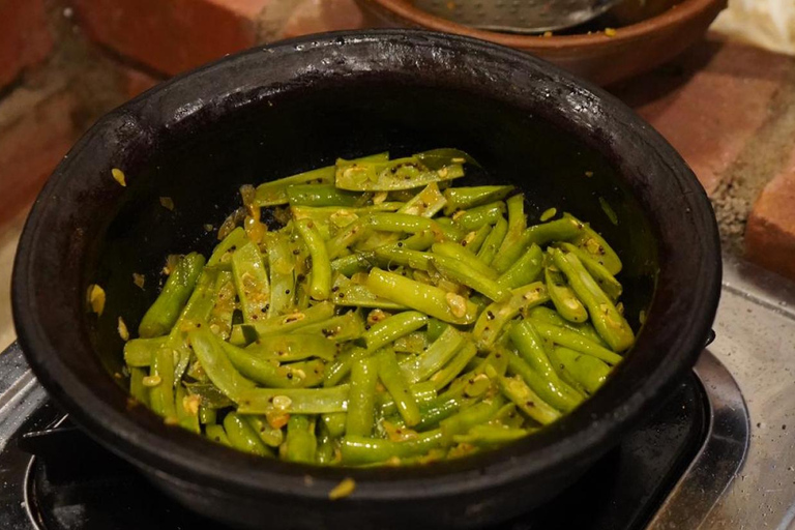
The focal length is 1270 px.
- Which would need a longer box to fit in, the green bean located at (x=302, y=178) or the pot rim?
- It's the pot rim.
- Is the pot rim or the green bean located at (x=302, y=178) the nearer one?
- The pot rim is closer to the camera.
